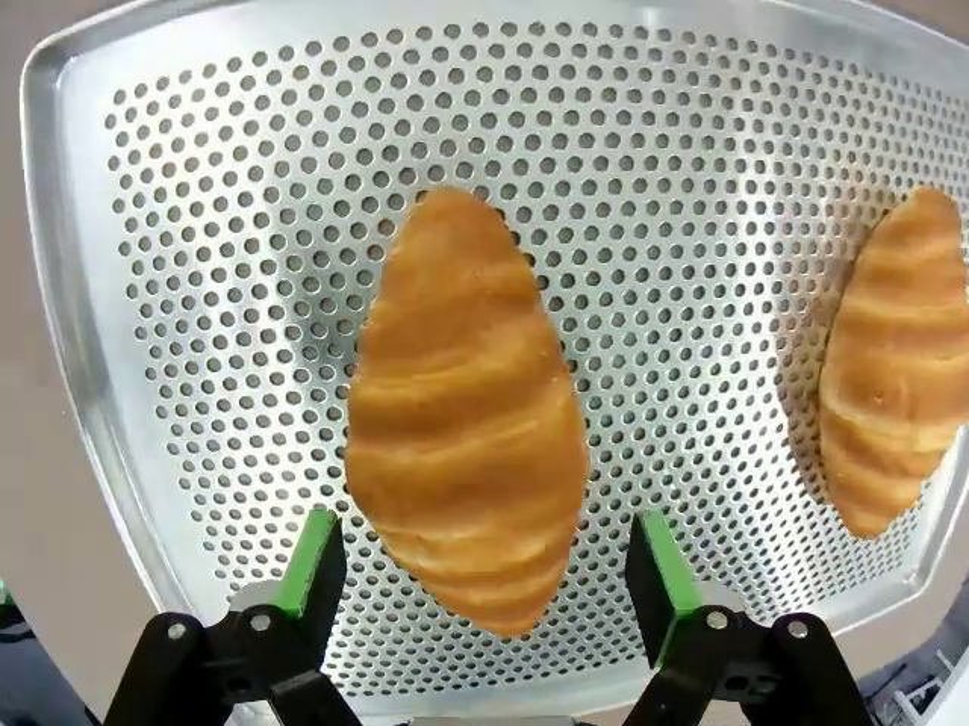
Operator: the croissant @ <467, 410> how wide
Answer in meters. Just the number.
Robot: 0.063
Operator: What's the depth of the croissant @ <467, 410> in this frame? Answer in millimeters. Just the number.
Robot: 131
